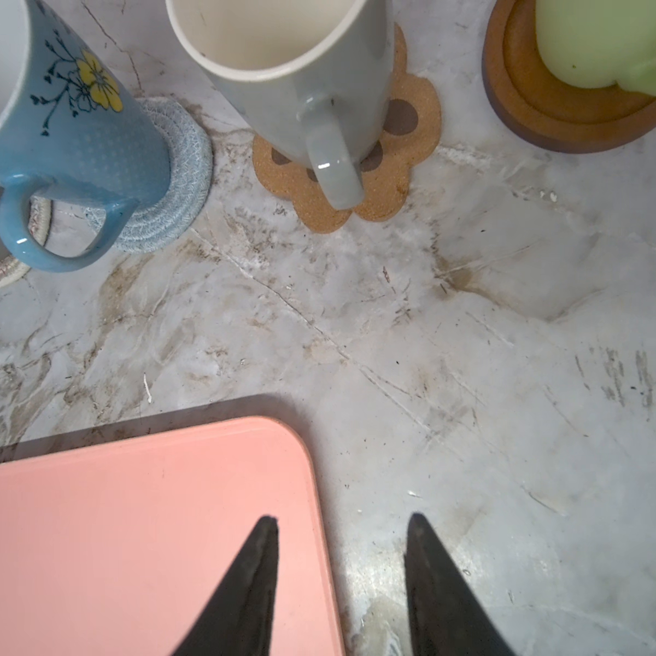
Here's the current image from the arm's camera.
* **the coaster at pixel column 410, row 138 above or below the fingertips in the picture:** above
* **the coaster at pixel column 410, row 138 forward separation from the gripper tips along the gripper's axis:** 7.0 inches
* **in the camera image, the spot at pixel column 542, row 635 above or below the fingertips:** below
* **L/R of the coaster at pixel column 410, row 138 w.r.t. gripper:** right
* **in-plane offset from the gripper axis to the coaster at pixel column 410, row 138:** right by 1.7 inches, up by 3.2 inches
